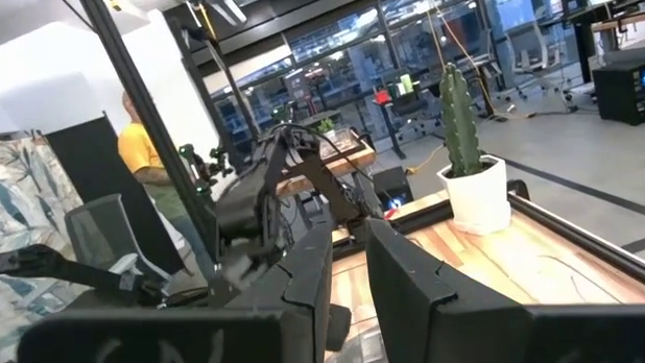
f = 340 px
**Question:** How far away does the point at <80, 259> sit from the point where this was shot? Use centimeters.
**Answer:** 215.1 centimeters

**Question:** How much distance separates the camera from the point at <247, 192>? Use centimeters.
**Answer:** 45.0 centimeters

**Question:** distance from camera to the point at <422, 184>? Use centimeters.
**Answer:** 331.6 centimeters

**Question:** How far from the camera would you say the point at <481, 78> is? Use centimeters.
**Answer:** 449.1 centimeters

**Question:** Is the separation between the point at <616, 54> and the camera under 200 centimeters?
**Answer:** No

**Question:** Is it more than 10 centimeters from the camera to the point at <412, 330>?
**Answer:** No

